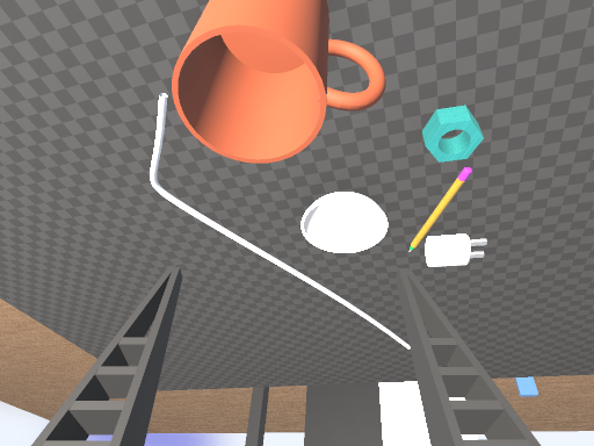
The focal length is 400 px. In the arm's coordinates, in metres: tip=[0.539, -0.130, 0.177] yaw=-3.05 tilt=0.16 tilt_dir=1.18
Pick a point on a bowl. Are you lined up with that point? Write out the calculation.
Bowl: at (343, 223)
Spot straight below the gripper: (314, 8)
Gap right in the image ≈ 0.044 m
Gap up in the image ≈ -0.215 m
Image right, in the arm's axes = (cos(yaw), sin(yaw)) = (cos(-3.05), sin(-3.05)) = (-0.996, -0.091)
Image up, in the arm's axes = (-sin(yaw), cos(yaw)) = (0.091, -0.996)
Move = gap right × image right + gap up × image up = 0.044 × (-0.996, -0.091) + (-0.215) × (0.091, -0.996) = (-0.063, 0.210) m
New position = tip + move = (0.539, -0.130) + (-0.063, 0.210) = (0.476, 0.080) m
Distance to move = √((-0.063)² + 0.210²) = 0.219 m
Lined up (within 0.02 m)? 0.219 ≥ 0.02, so no
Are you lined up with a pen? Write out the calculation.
Pen: at (441, 207)
Spot straight below the gripper: (314, 8)
Gap right in the image ≈ 0.135 m
Gap up in the image ≈ -0.178 m
Image right, in the arm's axes = (cos(yaw), sin(yaw)) = (cos(-3.05), sin(-3.05)) = (-0.996, -0.091)
Image up, in the arm's axes = (-sin(yaw), cos(yaw)) = (0.091, -0.996)
Move = gap right × image right + gap up × image up = 0.135 × (-0.996, -0.091) + (-0.178) × (0.091, -0.996) = (-0.151, 0.165) m
New position = tip + move = (0.539, -0.130) + (-0.151, 0.165) = (0.388, 0.035) m
Distance to move = √((-0.151)² + 0.165²) = 0.224 m
Lined up (within 0.02 m)? 0.224 ≥ 0.02, so no
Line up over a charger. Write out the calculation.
Charger: at (451, 250)
Spot straight below the gripper: (314, 8)
Gap right in the image ≈ 0.158 m
Gap up in the image ≈ -0.225 m
Image right, in the arm's axes = (cos(yaw), sin(yaw)) = (cos(-3.05), sin(-3.05)) = (-0.996, -0.091)
Image up, in the arm's axes = (-sin(yaw), cos(yaw)) = (0.091, -0.996)
Move = gap right × image right + gap up × image up = 0.158 × (-0.996, -0.091) + (-0.225) × (0.091, -0.996) = (-0.178, 0.210) m
New position = tip + move = (0.539, -0.130) + (-0.178, 0.210) = (0.361, 0.080) m
Distance to move = √((-0.178)² + 0.210²) = 0.275 m
Lined up already (within 0.02 m)? 0.275 ≥ 0.02, so no
